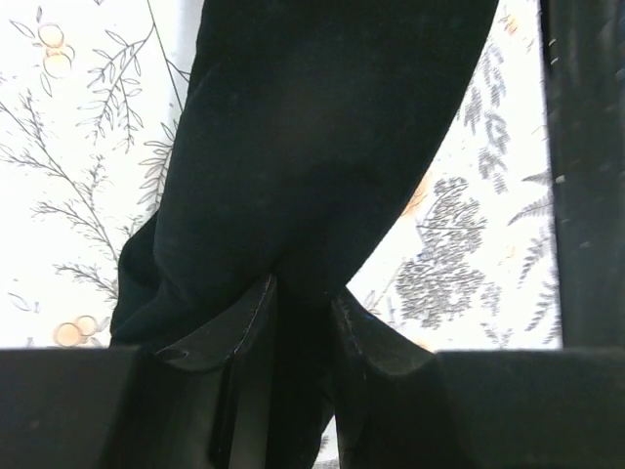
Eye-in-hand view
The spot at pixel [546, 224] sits 24 cm from the camera.
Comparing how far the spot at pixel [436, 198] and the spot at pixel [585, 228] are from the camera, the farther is the spot at pixel [585, 228].
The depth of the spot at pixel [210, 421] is 6 cm.
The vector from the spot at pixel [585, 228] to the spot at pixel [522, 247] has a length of 6 cm.
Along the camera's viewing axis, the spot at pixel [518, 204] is 23 cm out.
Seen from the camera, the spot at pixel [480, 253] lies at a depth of 22 cm.
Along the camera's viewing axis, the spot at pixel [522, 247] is 23 cm out.
